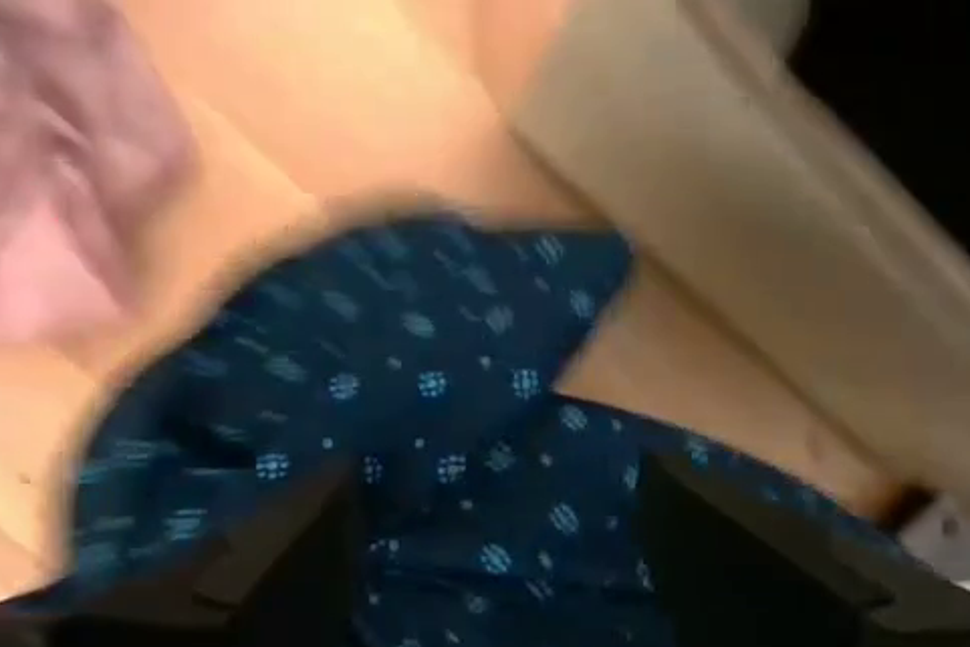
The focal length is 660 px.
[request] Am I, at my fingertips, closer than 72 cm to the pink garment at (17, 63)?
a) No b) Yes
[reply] b)
